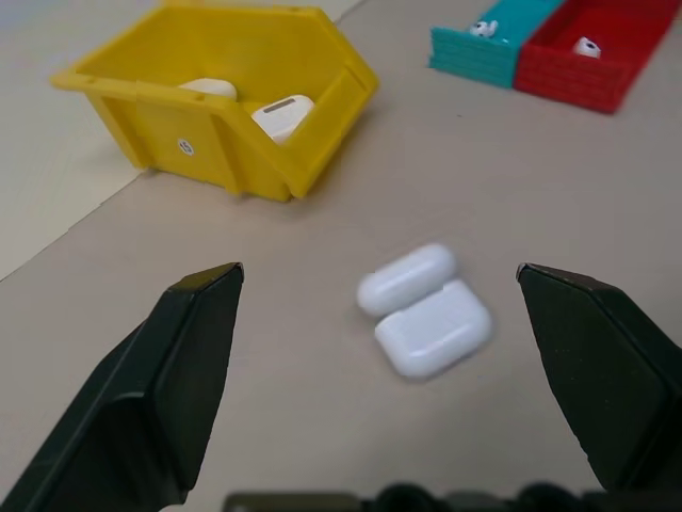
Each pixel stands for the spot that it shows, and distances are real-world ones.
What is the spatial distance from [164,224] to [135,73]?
12.1 cm

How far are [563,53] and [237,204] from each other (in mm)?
231

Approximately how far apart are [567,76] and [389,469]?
0.264 meters

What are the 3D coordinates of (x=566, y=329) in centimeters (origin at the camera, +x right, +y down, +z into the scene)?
(4.5, 1.4, 8.3)

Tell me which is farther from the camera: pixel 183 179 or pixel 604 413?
pixel 183 179

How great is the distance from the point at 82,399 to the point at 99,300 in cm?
20.4

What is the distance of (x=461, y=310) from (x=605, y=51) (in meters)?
0.262

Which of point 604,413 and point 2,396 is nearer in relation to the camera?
point 604,413

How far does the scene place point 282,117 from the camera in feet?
0.925

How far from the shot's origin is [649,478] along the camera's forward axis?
0.063 meters

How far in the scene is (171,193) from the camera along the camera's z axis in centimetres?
28.2

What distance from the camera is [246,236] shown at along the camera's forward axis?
247mm

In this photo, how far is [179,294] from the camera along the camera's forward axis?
7.5 cm

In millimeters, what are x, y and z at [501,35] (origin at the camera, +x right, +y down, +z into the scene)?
(131, -184, 338)

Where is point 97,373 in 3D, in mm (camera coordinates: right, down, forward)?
(-37, 17, 62)

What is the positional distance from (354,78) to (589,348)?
24.2cm

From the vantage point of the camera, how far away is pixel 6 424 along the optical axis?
0.200m

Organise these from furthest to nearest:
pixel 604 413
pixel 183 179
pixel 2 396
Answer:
pixel 183 179 → pixel 2 396 → pixel 604 413

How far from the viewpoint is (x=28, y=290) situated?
0.251 metres

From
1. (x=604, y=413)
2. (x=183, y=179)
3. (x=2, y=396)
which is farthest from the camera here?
(x=183, y=179)

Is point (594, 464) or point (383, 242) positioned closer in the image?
point (594, 464)

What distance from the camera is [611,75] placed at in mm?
255

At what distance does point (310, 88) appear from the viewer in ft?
0.974
